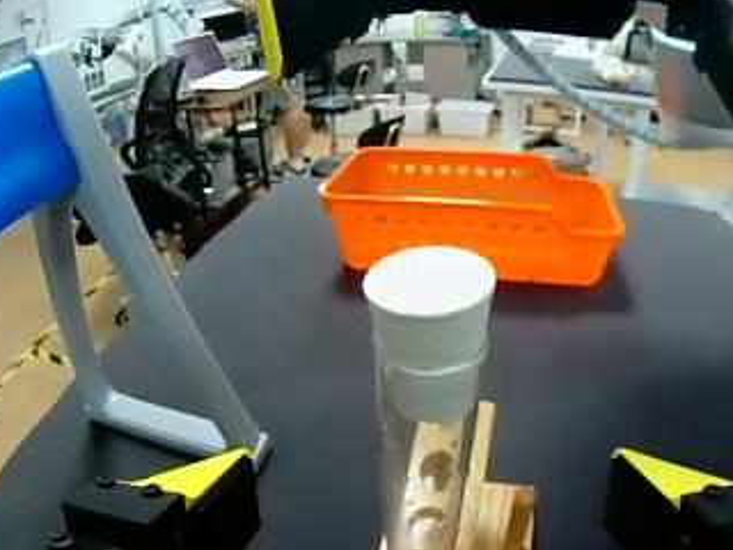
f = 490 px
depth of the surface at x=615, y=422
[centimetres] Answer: 30.2
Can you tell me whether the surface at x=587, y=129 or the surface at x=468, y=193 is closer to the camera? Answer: surface at x=468, y=193
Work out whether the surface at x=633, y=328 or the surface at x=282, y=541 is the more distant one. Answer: surface at x=633, y=328
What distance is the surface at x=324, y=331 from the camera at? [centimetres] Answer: 42.5
